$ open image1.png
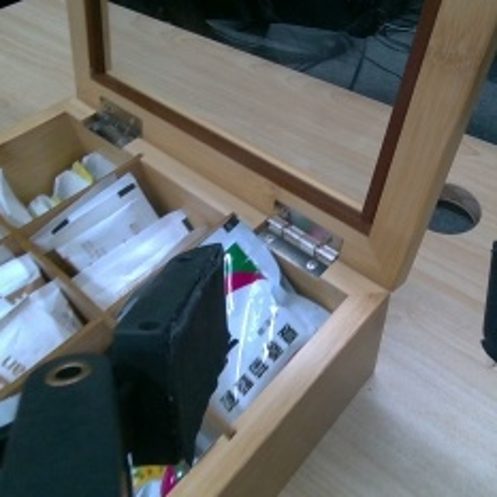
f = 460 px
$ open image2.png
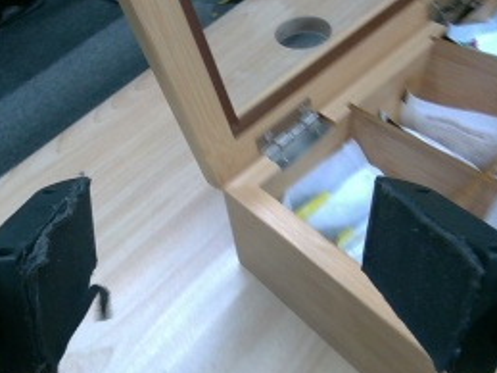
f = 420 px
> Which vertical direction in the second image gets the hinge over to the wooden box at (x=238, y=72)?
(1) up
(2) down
1
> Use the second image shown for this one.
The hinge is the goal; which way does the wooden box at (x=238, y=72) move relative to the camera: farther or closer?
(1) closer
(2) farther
1
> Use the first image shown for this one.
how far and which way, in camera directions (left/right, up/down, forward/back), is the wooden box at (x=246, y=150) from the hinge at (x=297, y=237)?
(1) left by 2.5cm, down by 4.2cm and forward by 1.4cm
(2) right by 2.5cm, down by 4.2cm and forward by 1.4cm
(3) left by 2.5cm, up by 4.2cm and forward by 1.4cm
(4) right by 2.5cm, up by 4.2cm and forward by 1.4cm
3
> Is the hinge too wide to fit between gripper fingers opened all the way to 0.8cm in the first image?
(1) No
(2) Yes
2
